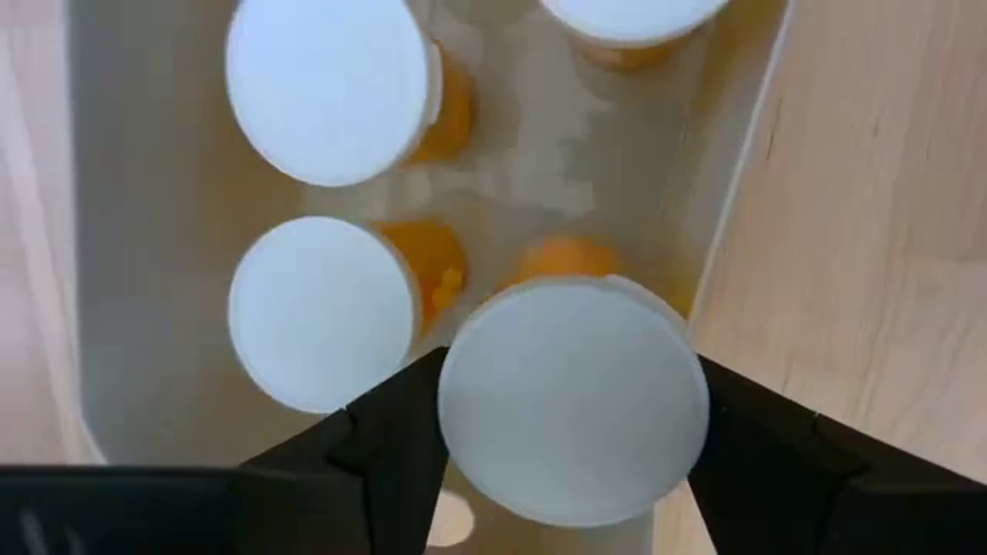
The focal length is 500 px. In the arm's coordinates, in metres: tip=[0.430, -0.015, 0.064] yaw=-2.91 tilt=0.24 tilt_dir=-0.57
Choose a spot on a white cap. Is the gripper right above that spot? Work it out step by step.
White cap: at (461, 404)
Where the gripper would land: (544, 369)
Error right in the image ≈ -0.011 m
Error up in the image ≈ 0.004 m
Image right, in the arm's axes = (cos(yaw), sin(yaw)) = (cos(-2.91), sin(-2.91)) = (-0.973, -0.230)
Image up, in the arm's axes = (-sin(yaw), cos(yaw)) = (0.230, -0.973)
Move = error right × image right + error up × image up = -0.011 × (-0.973, -0.230) + 0.004 × (0.230, -0.973) = (0.012, -0.001) m
Goal = tip + move = (0.430, -0.015) + (0.012, -0.001) = (0.442, -0.016) m
Distance to move = √(0.012² + (-0.001)²) = 0.012 m
Lined up (within 0.02 m)? 0.012 < 0.02, so yes
